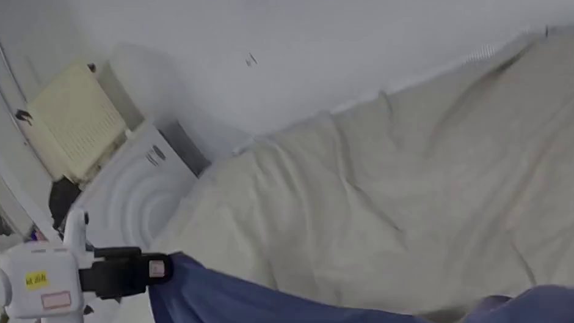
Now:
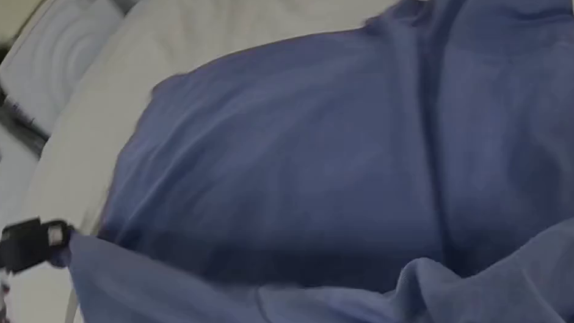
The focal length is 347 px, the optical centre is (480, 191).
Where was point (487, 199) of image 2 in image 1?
out of view
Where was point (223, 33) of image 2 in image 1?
[311, 236]
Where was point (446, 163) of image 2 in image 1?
out of view
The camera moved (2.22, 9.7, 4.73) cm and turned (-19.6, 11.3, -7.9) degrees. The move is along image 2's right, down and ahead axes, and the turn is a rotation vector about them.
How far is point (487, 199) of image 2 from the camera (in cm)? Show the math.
In image 1: out of view, so can't triangulate
Depth: about 22.4 cm
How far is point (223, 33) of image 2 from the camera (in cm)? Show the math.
In image 1: (311, 236)
Lens distortion: too large to triangulate
Depth: about 38.8 cm
